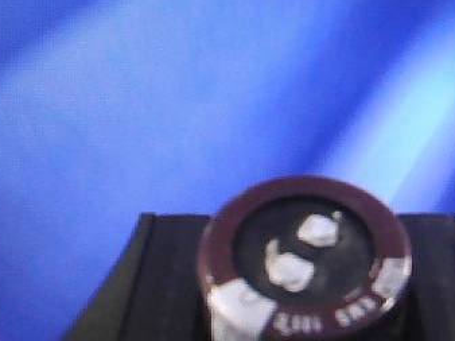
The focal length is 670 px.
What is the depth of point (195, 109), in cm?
37.0
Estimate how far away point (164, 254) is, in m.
0.10
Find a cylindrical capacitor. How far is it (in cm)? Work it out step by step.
Pixel: (304, 259)
Edge pixels: (205, 301), (401, 301)
Span in the image = 401 - 205 = 196 px
Real span: about 2.4 cm
Depth = focal length * real span / span in the image = 670 * 2.4 / 196 = 8.2 cm
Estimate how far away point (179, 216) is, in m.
0.10
